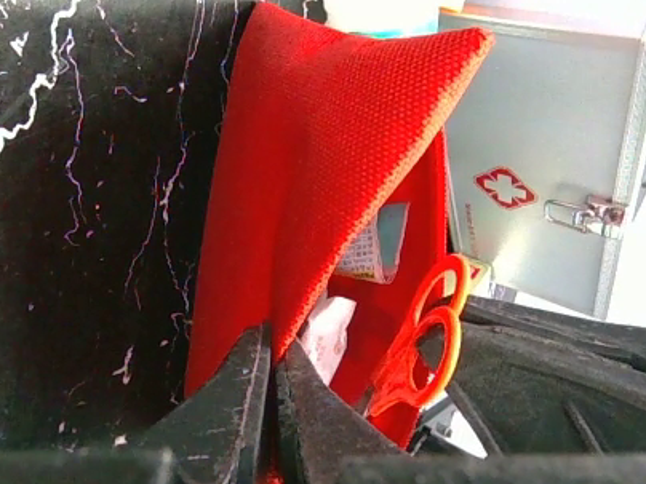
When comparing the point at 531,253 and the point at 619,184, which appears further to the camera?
the point at 531,253

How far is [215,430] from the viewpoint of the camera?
8.4 cm

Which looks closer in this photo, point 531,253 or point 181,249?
point 181,249

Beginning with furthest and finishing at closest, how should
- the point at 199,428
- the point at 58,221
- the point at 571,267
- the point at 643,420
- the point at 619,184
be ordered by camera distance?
the point at 571,267, the point at 619,184, the point at 58,221, the point at 643,420, the point at 199,428

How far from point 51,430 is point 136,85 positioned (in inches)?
4.81

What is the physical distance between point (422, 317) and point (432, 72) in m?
0.07

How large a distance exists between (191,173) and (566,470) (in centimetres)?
20.8

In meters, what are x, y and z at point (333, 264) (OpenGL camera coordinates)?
(0.002, -0.004, -0.122)

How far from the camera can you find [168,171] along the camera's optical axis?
0.22m

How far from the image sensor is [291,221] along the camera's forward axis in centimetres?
13.2

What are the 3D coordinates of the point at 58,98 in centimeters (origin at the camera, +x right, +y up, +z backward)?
(-7.5, 4.1, -17.4)

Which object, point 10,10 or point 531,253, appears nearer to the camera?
point 10,10

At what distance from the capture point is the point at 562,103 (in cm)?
31.4

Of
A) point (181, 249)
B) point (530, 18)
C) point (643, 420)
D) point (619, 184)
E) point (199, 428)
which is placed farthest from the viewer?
point (619, 184)

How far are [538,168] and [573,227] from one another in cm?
4.5

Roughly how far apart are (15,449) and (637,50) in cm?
28.5

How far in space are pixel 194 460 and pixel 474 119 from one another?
31.9 cm

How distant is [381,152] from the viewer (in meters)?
0.12

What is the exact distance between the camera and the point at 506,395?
0.494ft

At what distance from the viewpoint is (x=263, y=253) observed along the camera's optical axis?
0.14 m

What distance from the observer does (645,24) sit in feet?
0.88

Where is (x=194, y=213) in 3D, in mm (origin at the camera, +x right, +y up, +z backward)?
(-49, 11, -238)

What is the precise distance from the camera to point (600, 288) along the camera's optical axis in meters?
0.42
